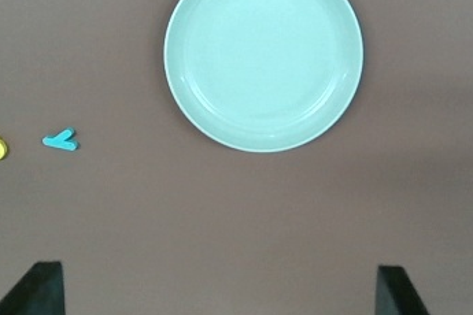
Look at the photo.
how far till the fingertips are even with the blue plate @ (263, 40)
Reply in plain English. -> 394 mm in the pointing direction.
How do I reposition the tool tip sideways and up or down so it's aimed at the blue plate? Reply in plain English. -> It needs 19 mm to the right and 60 mm up.
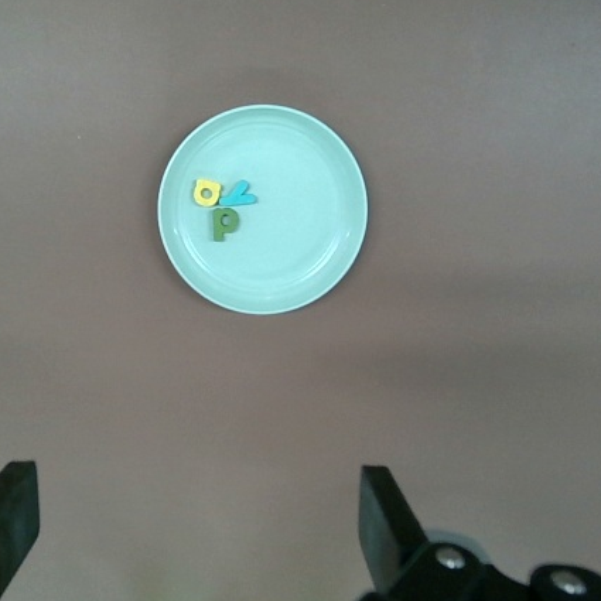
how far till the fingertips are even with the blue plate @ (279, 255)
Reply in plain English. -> 393 mm in the pointing direction.
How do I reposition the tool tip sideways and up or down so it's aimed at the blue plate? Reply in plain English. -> It needs 54 mm to the right and 37 mm up.
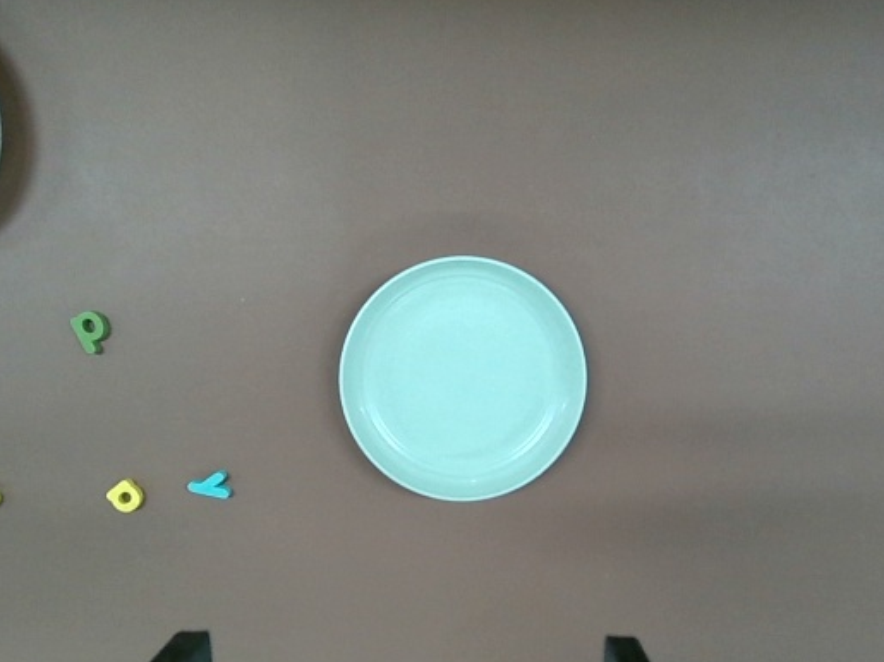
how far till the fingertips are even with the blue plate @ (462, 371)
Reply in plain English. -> 398 mm in the pointing direction.
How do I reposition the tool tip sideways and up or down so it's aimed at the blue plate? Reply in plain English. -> It needs 19 mm to the right and 46 mm up.
